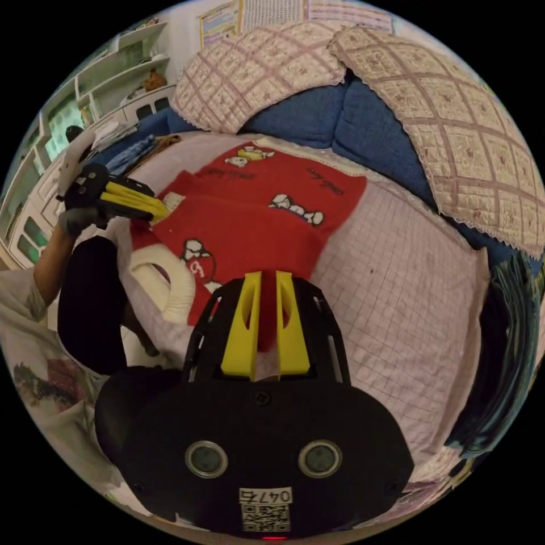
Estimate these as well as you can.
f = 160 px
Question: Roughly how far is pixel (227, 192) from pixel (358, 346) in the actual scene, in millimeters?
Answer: Pixel (227, 192) and pixel (358, 346) are 396 millimeters apart.

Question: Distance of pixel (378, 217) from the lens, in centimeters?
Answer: Pixel (378, 217) lies at roughly 30.9 centimeters from the camera.

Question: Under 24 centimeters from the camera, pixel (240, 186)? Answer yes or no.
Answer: No.

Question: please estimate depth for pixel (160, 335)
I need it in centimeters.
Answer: Seen from the camera, pixel (160, 335) lies at a depth of 22.1 centimeters.

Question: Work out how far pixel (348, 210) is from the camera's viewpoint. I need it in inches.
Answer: Relative to the camera, pixel (348, 210) sits at a depth of 11.7 inches.

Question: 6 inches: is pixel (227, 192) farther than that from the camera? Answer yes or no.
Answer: Yes.

